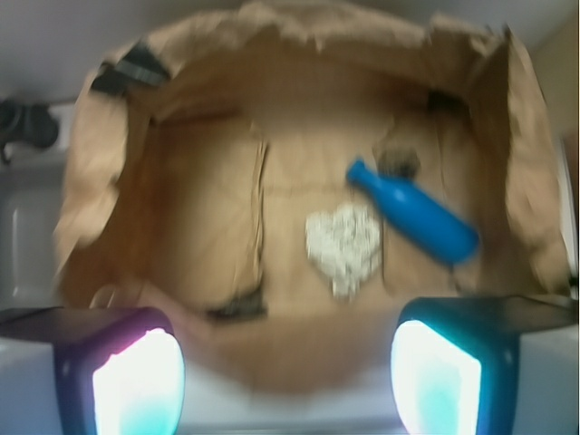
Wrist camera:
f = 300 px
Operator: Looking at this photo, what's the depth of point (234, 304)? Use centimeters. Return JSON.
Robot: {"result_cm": 23.7}
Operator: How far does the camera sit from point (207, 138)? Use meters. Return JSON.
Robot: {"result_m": 0.249}
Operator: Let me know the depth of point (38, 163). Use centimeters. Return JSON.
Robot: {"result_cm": 27.5}
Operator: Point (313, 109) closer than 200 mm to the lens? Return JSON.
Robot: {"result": false}
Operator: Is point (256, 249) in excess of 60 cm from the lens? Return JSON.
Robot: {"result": false}
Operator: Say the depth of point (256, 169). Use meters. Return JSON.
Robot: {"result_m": 0.245}
